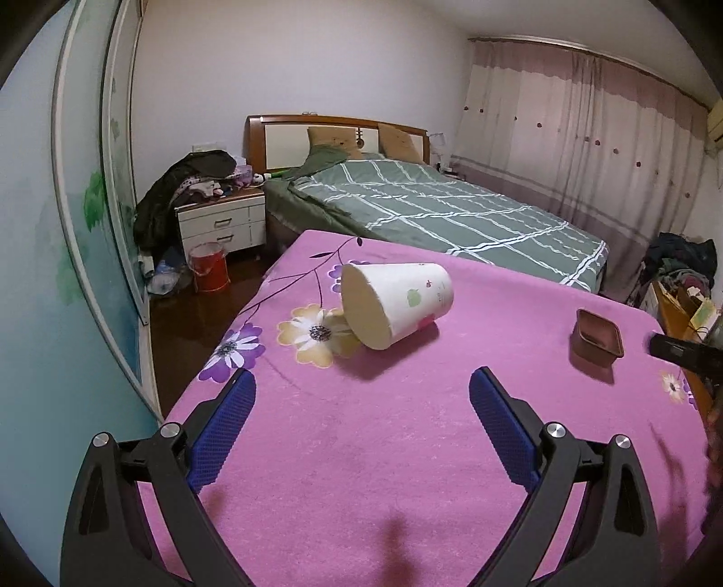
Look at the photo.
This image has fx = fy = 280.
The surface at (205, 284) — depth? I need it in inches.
Roughly 57.4 inches from the viewpoint.

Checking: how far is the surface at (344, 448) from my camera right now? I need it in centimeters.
The camera is 15.4 centimeters from the surface at (344, 448).

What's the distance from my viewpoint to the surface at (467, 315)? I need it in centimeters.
The camera is 27.6 centimeters from the surface at (467, 315).

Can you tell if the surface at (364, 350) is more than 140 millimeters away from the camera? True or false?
True.

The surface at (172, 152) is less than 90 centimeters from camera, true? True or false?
False.

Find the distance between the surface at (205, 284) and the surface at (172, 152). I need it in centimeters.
The distance is about 101.1 centimeters.

